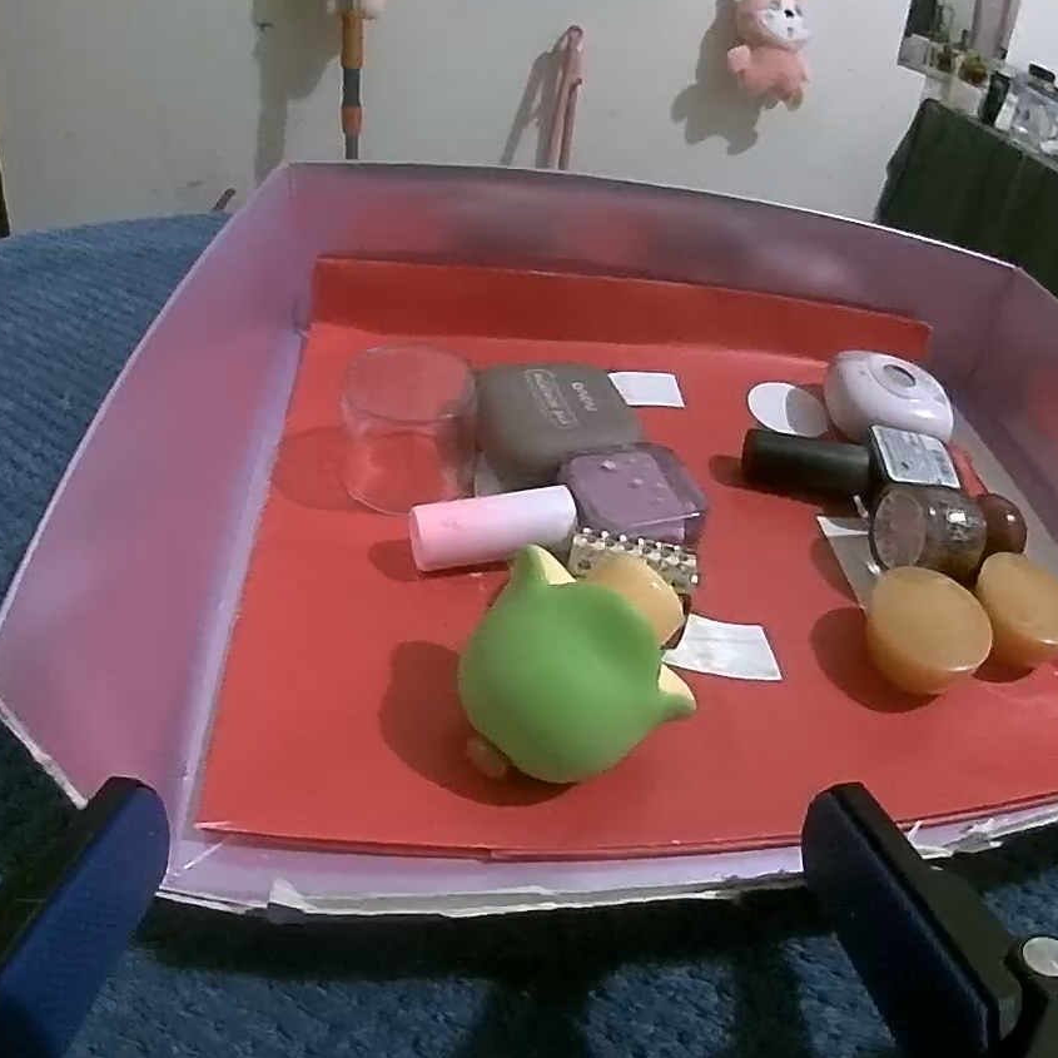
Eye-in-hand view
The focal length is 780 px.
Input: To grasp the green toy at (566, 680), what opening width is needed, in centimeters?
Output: roughly 3.8 centimeters
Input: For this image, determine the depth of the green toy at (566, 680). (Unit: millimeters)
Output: roughly 138 millimeters
